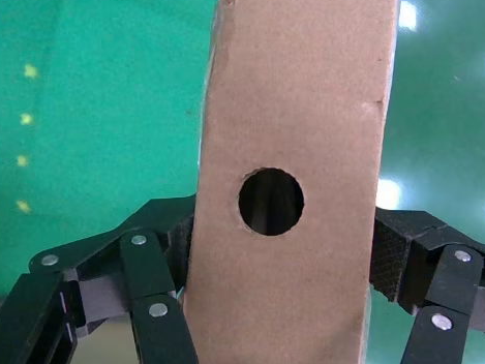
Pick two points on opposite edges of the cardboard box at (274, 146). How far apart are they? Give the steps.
Real span ≈ 4.8 cm
Endpoints: (203, 140), (380, 157)
Span in the image = √((380 − 203)² + (157 − 140)²) = 178 px
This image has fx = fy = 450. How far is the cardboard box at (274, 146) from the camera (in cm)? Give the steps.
Depth = focal length × real span ÷ span in the image = 450 × 4.8 ÷ 178 = 12.1 cm
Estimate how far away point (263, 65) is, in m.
0.124
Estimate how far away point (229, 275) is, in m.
0.123
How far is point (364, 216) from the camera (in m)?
0.121
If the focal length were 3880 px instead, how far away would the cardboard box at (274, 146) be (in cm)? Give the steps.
Depth = focal length × real span ÷ span in the image = 3880 × 4.8 ÷ 178 = 104.6 cm
